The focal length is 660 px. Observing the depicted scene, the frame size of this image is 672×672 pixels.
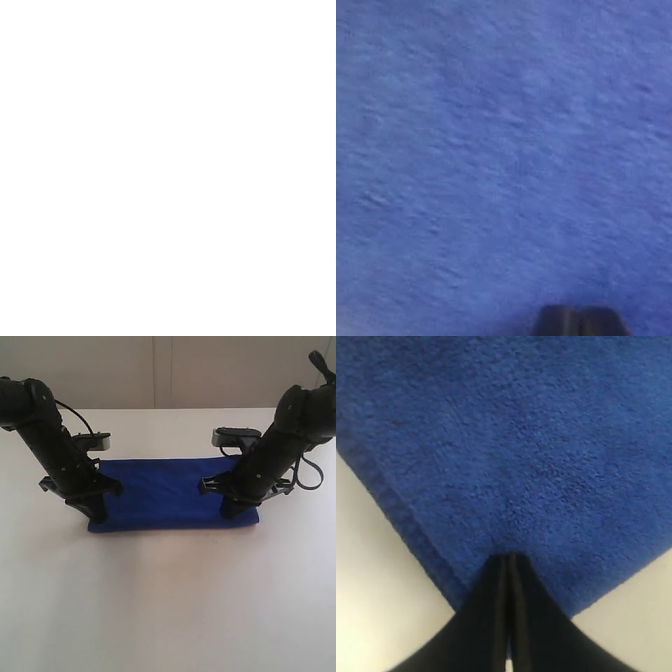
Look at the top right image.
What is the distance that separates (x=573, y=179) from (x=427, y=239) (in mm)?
33

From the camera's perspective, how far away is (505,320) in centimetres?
13.1

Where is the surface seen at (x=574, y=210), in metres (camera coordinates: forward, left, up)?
(0.124, -0.013, -0.008)

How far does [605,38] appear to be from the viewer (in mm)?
119

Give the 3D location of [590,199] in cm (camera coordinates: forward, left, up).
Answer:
(12.3, -1.6, -0.6)

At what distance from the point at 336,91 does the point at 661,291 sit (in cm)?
7.5

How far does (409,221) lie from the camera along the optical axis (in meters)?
0.136

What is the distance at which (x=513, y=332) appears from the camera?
0.429 ft

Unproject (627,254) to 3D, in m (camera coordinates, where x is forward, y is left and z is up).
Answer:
(0.122, -0.023, -0.016)

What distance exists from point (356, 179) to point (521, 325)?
4.5cm

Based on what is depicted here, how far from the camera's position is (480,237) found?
13.1 centimetres

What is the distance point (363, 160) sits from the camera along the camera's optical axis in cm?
13.8

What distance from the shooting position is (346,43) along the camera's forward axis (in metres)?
0.137

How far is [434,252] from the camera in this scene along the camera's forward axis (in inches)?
5.31

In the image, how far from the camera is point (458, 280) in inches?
5.26

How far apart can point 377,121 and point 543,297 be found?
48 millimetres
